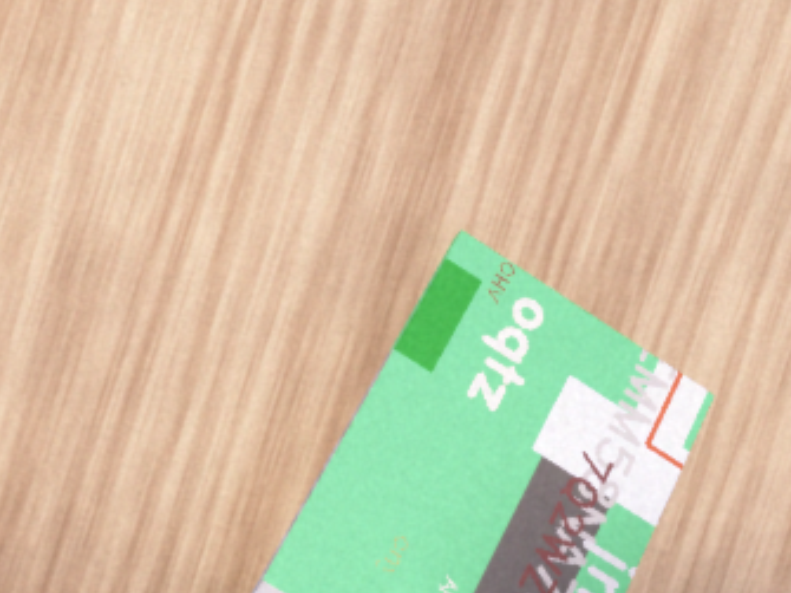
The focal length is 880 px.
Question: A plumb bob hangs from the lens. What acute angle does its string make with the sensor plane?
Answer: 80 deg.

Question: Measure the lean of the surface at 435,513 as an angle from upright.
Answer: 76 deg.

